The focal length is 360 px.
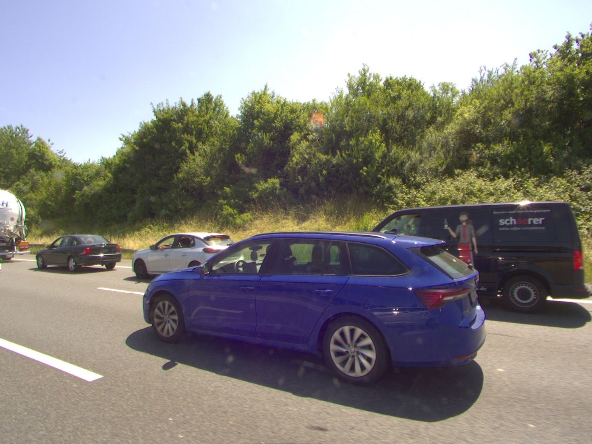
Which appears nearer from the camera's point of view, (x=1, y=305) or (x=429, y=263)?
(x=429, y=263)

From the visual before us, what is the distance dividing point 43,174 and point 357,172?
43.2 meters

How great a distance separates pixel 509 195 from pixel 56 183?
4495 cm

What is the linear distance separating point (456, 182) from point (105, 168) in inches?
1244

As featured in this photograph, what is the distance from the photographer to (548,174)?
17.6 meters

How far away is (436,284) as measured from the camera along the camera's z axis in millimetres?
3276

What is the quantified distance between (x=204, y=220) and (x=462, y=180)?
17089 millimetres

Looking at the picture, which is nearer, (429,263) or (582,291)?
(429,263)

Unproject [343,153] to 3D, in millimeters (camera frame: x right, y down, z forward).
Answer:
(3046, -4212, 23513)

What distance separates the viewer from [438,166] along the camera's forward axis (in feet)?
66.8

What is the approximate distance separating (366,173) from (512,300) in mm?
15760

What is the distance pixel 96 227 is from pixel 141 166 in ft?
21.7

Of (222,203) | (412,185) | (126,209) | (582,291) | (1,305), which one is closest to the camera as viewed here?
(582,291)

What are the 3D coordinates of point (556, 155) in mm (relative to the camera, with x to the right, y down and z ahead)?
(12125, -2982, 17416)

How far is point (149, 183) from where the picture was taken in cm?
3127

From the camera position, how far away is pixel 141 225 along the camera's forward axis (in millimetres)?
27645

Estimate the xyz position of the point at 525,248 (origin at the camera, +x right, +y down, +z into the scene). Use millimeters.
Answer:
(4003, 447, 6478)

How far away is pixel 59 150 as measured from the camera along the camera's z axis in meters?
54.0

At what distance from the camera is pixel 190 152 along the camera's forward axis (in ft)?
94.9

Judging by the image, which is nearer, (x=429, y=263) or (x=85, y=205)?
(x=429, y=263)

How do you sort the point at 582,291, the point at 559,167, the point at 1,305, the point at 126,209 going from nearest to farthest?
the point at 582,291 < the point at 1,305 < the point at 559,167 < the point at 126,209

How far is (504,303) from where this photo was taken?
7490mm

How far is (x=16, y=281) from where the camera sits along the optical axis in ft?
35.8
